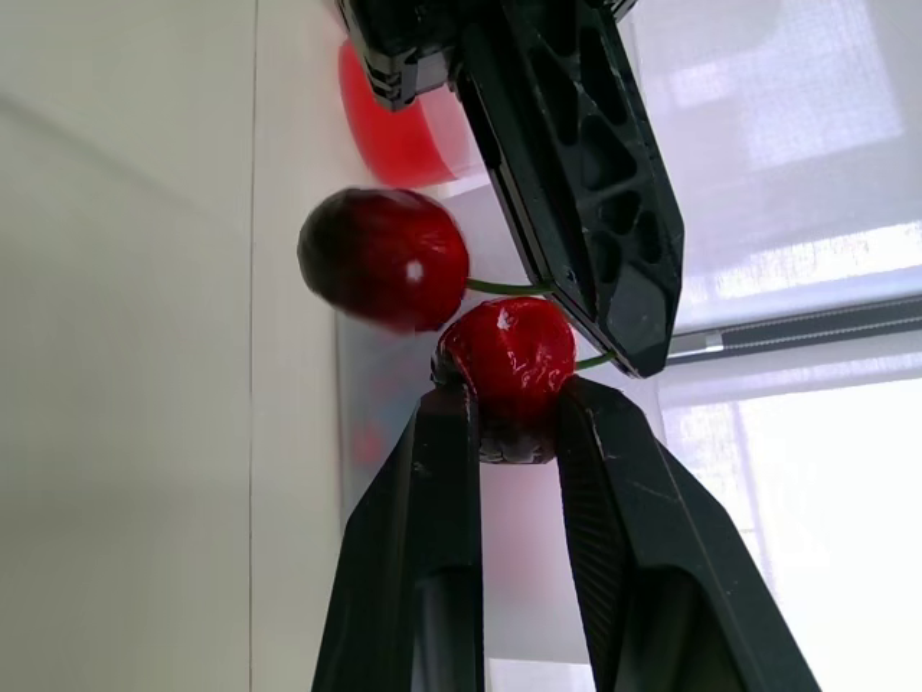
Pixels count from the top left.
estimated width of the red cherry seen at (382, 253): 3.2 cm
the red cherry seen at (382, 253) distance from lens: 10.0 cm
